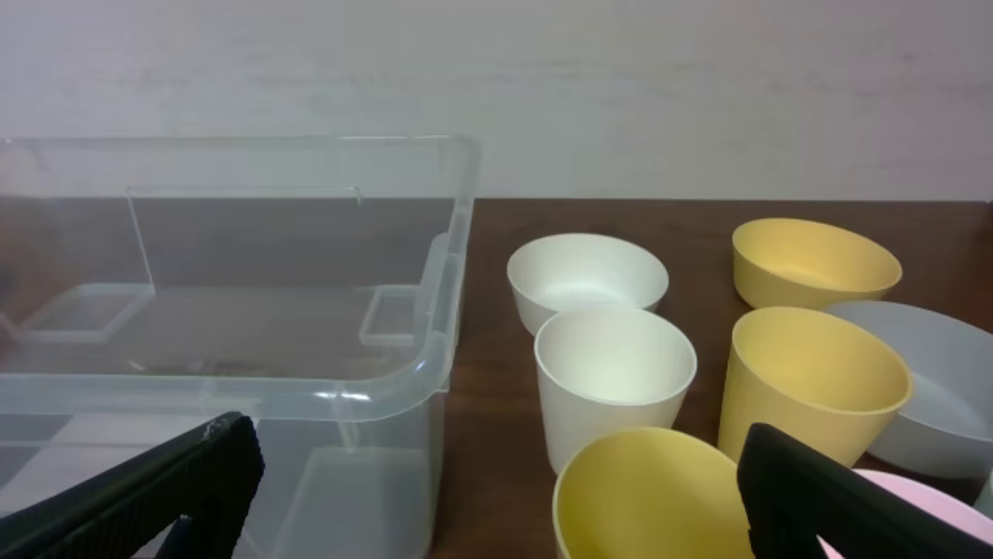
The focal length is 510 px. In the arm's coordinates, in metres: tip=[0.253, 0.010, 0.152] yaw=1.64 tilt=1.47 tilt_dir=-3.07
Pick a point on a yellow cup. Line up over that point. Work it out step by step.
Yellow cup: pixel (660, 496)
Spot straight below the gripper: below the image
Error right in the image ≈ 0.060 m
Error up in the image ≈ 0.063 m
Image right, in the arm's axes = (cos(yaw), sin(yaw)) = (cos(1.64), sin(1.64)) = (-0.069, 0.998)
Image up, in the arm's axes = (-sin(yaw), cos(yaw)) = (-0.998, -0.069)
Move = error right * image right + error up * image up = 0.060 * (-0.069, 0.998) + 0.063 * (-0.998, -0.069) = (-0.067, 0.056) m
Goal = tip + move = (0.253, 0.010) + (-0.067, 0.056) = (0.186, 0.066) m
Distance to move = sqrt((-0.067)^2 + 0.056^2) = 0.087 m
Lined up already (within 0.02 m)? 0.087 >= 0.02, so no
